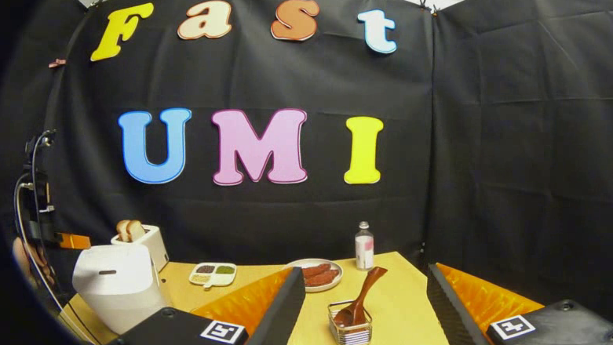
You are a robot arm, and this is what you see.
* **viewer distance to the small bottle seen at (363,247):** 74.7 cm
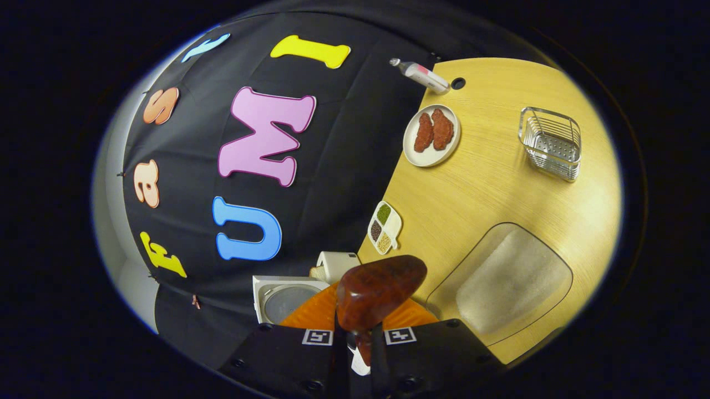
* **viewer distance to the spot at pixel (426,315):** 8.0 cm
